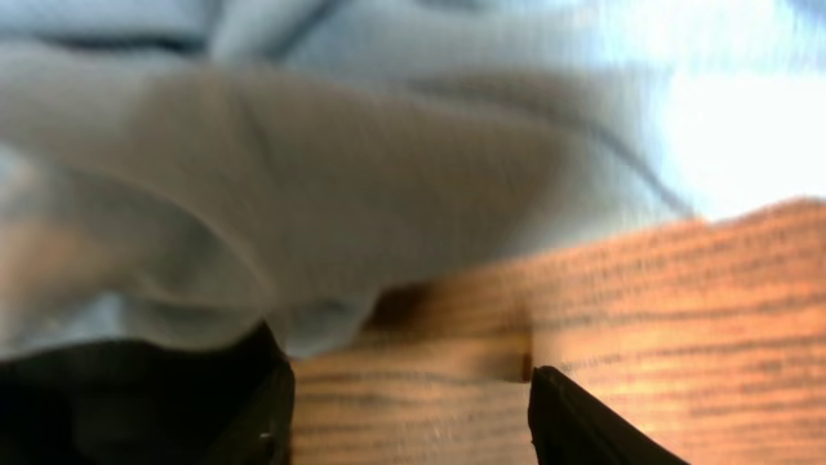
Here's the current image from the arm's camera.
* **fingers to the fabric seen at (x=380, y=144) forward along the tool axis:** 15 millimeters.
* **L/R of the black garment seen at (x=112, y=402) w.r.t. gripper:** Left.
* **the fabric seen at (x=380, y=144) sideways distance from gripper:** Left 6 millimeters.
